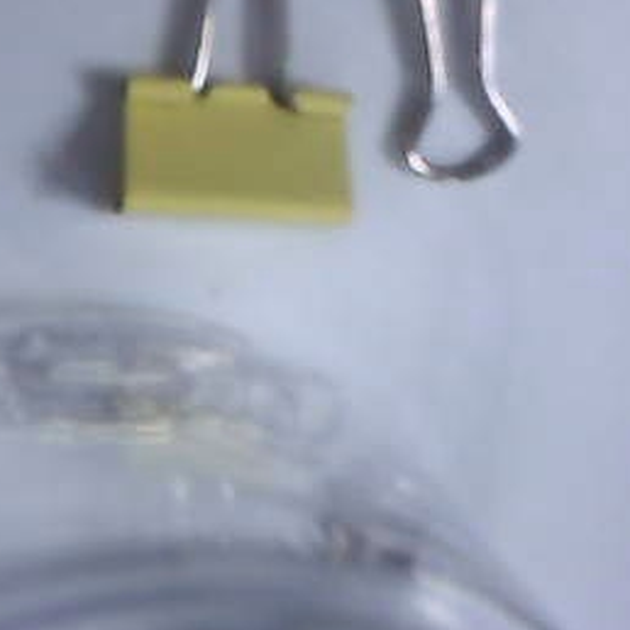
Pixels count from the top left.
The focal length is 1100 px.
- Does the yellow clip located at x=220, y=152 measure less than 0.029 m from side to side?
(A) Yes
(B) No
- A
